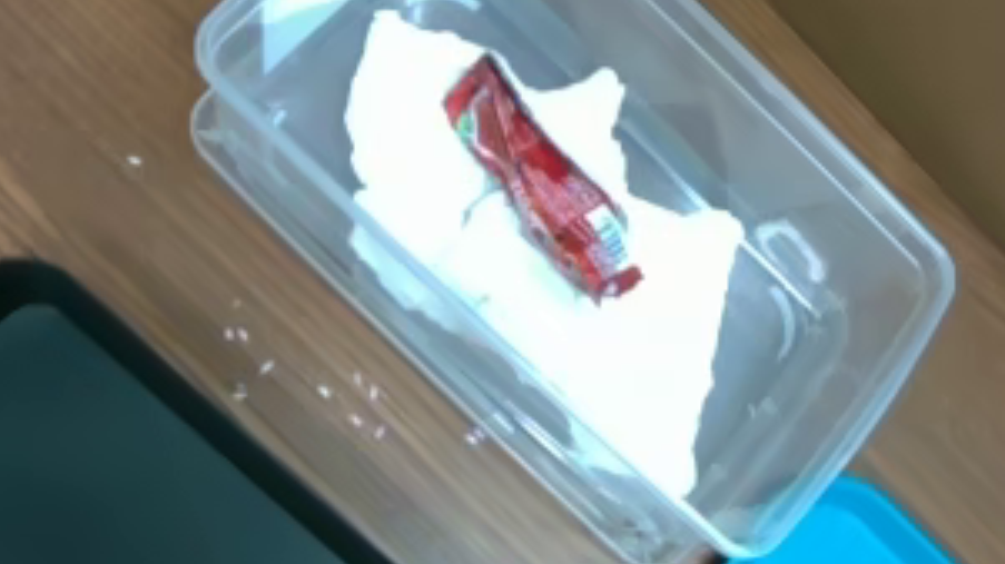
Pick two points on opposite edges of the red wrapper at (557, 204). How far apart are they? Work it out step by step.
Actual size: about 13.4 cm
Edge pixels: (456, 84), (629, 288)
Size in pixels = sqrt((629 - 456)^2 + (288 - 84)^2) = 267 px
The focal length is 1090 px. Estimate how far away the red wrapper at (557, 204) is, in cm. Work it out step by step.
Depth = focal length * actual size / size in pixels = 1090 * 13.4 / 267 = 54.7 cm
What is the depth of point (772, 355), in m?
0.59
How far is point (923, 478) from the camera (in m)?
0.61
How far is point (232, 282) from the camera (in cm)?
50.8
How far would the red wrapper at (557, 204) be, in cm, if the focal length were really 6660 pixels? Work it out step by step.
Depth = focal length * actual size / size in pixels = 6660 * 13.4 / 267 = 334.2 cm
